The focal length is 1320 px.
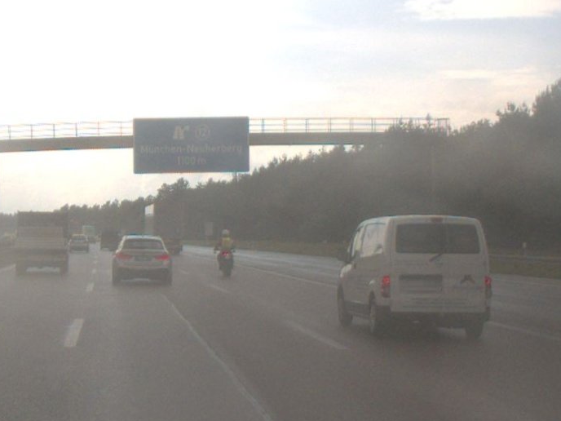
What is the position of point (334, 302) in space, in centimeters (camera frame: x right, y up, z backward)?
(76, -125, -1900)

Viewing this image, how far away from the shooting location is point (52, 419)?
34.6 feet

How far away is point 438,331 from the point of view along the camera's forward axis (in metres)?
18.9

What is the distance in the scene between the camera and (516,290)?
19.2 m

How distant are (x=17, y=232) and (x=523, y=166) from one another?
33.5 metres

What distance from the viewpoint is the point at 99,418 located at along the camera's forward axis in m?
10.8

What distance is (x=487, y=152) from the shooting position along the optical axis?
748 inches

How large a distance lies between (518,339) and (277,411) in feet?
27.9

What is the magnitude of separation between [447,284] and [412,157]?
5.99 ft

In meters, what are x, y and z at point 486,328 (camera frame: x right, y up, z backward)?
(2.89, -1.60, -19.09)

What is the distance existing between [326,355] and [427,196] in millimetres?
2602

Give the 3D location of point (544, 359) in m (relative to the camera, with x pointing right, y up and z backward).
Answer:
(3.68, -2.00, -19.00)

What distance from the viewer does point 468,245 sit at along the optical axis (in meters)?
19.1

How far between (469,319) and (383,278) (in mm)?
1325

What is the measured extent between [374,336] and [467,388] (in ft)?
4.83

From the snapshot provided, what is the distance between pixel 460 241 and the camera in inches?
755

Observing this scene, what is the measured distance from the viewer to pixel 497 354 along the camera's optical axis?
1905cm

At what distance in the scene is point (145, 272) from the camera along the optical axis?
127 ft
